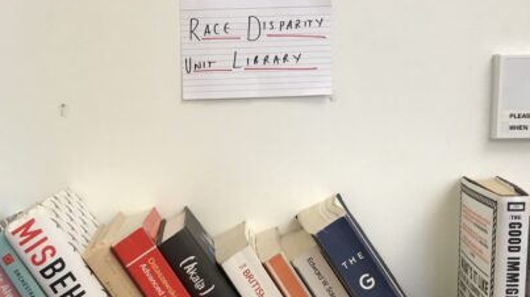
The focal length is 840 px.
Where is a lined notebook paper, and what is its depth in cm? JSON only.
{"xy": [255, 46], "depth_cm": 80.0}
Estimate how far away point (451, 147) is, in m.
0.82
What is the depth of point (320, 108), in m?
0.81
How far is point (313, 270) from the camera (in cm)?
73.0
